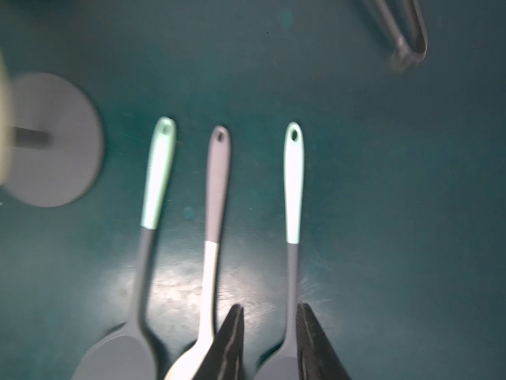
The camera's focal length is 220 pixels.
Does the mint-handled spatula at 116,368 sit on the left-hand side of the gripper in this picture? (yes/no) Yes
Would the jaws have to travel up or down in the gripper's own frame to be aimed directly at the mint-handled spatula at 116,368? down
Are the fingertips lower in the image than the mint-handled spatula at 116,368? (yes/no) No
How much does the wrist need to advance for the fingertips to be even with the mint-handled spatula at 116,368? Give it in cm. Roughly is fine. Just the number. 7
